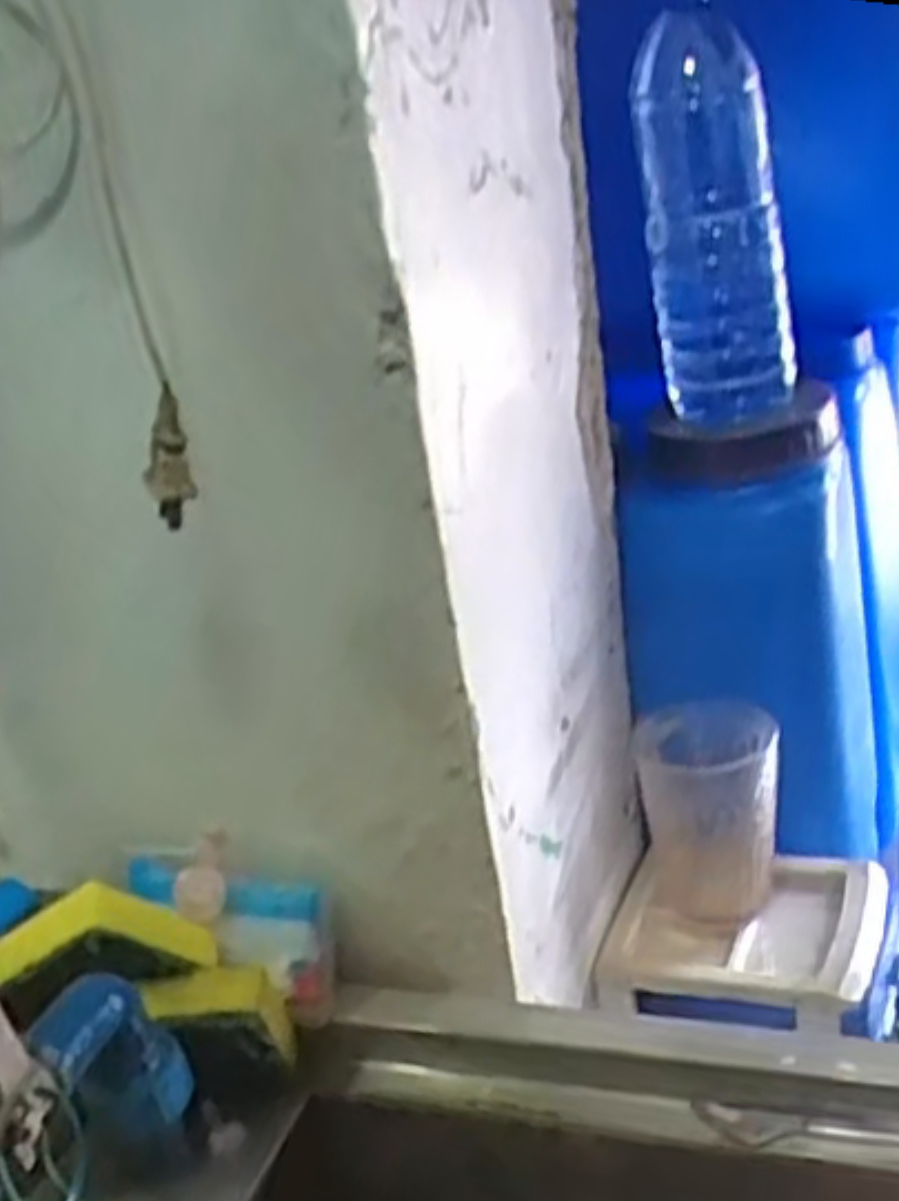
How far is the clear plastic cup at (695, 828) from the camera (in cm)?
87.1
